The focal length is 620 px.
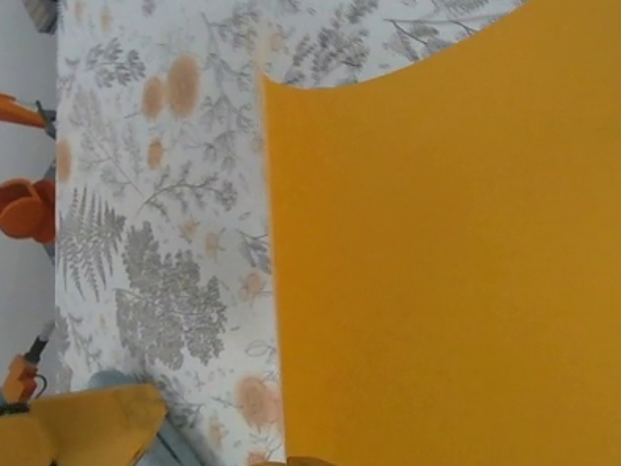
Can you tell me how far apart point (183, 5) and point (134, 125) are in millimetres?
97

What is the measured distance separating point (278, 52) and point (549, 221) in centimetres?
18.1

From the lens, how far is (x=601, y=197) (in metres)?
0.194

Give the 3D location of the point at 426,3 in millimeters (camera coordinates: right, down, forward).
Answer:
(47, -93, 258)

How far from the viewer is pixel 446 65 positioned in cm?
24.6

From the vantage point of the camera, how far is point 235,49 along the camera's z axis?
1.174 ft

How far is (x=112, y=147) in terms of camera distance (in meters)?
0.482

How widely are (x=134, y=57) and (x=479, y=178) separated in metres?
0.313

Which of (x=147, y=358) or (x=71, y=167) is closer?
(x=147, y=358)

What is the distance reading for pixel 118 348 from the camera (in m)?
0.484

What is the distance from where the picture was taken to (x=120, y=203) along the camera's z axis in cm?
47.5

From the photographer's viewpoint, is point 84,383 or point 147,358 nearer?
point 147,358

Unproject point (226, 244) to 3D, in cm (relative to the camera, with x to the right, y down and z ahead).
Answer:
(-5.0, 0.7, 36.8)

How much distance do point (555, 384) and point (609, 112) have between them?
0.086 metres

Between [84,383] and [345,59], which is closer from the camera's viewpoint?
[345,59]

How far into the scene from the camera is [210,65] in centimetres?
37.8

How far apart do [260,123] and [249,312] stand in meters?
0.106

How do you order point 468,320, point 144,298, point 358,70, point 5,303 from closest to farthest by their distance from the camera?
point 468,320 < point 358,70 < point 144,298 < point 5,303

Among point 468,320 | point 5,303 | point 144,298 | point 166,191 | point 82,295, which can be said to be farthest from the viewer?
point 5,303

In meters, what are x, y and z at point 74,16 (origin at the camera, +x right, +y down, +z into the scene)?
(-0.204, -0.187, 0.536)

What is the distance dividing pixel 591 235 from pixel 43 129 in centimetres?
58.5

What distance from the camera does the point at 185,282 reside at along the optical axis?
40.4 cm

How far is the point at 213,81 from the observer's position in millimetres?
375
